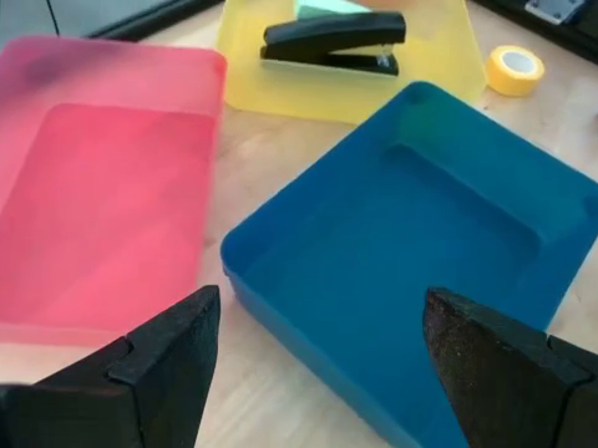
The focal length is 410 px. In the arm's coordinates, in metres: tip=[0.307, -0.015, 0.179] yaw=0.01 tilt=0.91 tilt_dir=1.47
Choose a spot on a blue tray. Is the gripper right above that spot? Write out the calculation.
Blue tray: at (426, 237)
Where the gripper would land: (256, 405)
Gap right in the picture ~ 0.144 m
Gap up in the picture ~ 0.138 m
Picture right, in the arm's axes = (cos(yaw), sin(yaw)) = (cos(0.01), sin(0.01)) = (1.000, 0.010)
Picture up, in the arm's axes = (-sin(yaw), cos(yaw)) = (-0.010, 1.000)
Move = gap right * picture right + gap up * picture up = 0.144 * (1.000, 0.010) + 0.138 * (-0.010, 1.000) = (0.143, 0.139) m
Goal = tip + move = (0.307, -0.015) + (0.143, 0.139) = (0.450, 0.124) m
Distance to move = sqrt(0.143**2 + 0.139**2) = 0.199 m
Lined up (within 0.02 m)? 0.199 >= 0.02, so no
